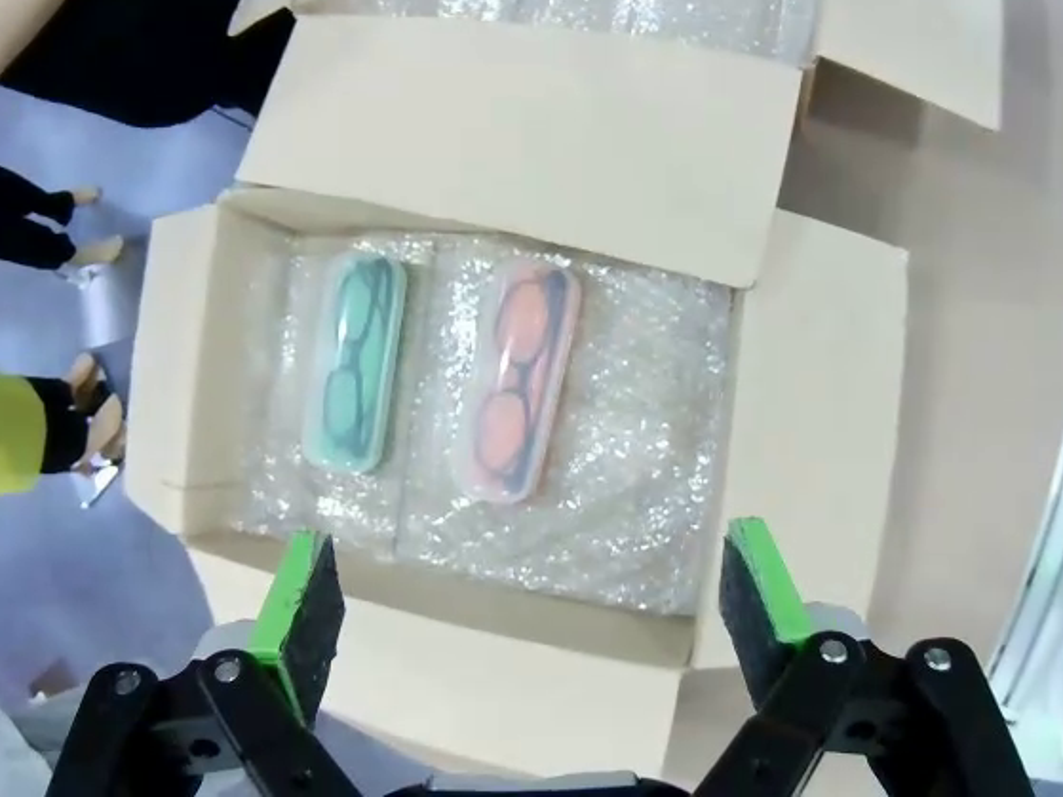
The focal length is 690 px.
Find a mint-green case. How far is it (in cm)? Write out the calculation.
Position in the image: (345, 425)
Edge pixels: (338, 468), (374, 256)
Size in the image = √((374 - 338)² + (468 - 256)²) = 215 px
Real size ≈ 16.1 cm
Distance = focal length · real size / size in the image = 690 · 16.1 / 215 = 51.7 cm
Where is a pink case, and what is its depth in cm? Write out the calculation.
Position in the image: (531, 311)
Edge pixels: (488, 498), (543, 263)
Size in the image = √((543 - 488)² + (498 - 263)²) = 241 px
Real size ≈ 16.8 cm
Distance = focal length · real size / size in the image = 690 · 16.8 / 241 = 48.1 cm
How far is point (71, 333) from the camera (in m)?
1.834
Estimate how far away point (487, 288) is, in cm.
48.8
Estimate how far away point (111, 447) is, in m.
1.655
